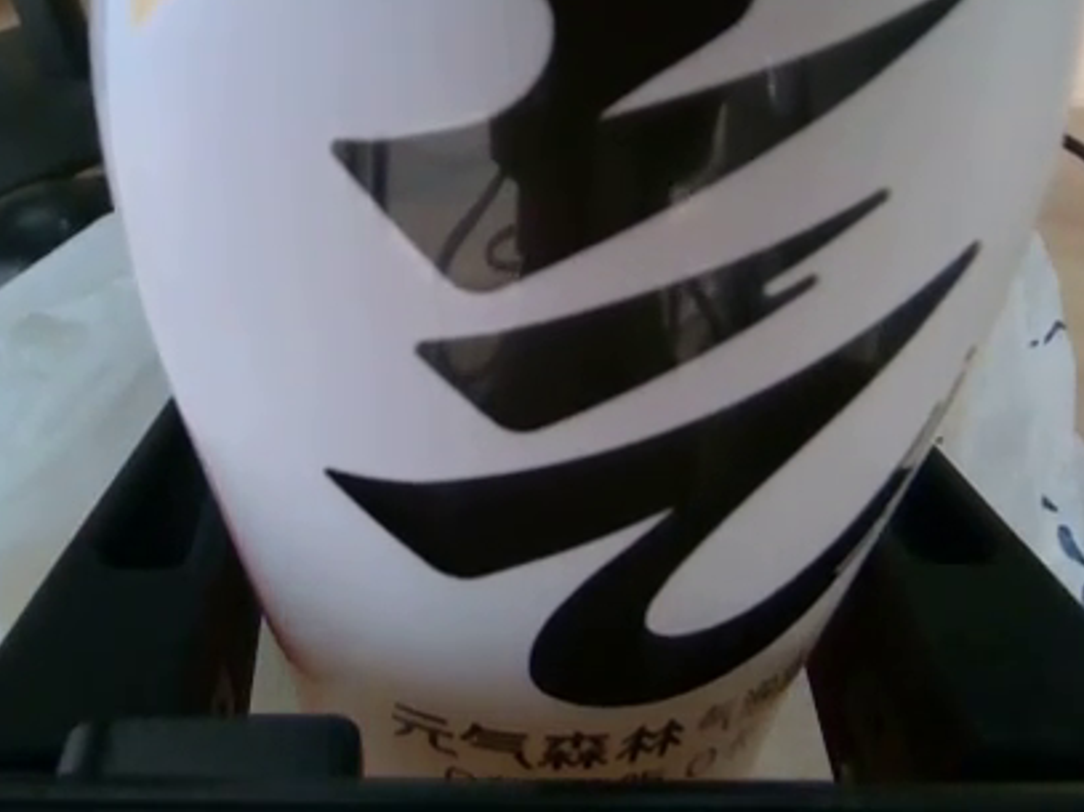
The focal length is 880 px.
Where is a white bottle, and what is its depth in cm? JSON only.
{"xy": [581, 129], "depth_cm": 5.0}
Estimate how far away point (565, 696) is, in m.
0.07
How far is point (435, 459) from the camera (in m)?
0.06
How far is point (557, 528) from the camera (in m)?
0.06
